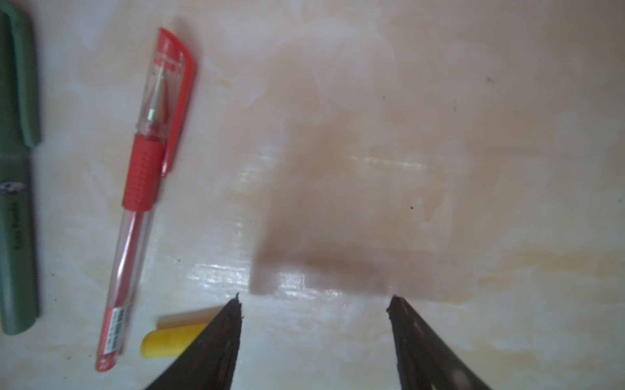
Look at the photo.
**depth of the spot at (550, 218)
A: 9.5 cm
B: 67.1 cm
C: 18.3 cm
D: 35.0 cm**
A

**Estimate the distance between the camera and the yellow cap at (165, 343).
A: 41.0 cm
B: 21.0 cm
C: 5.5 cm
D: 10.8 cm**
D

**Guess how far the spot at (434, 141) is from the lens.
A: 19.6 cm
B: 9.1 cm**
B

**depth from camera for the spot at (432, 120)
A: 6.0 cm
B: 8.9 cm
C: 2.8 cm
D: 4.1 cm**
B

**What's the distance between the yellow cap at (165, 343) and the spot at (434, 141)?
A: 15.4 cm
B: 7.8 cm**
A

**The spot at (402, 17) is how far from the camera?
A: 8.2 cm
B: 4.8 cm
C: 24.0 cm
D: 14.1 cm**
A

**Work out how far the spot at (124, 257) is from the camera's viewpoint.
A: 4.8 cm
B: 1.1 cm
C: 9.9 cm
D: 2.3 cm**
C

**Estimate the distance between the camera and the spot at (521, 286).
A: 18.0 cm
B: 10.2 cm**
B

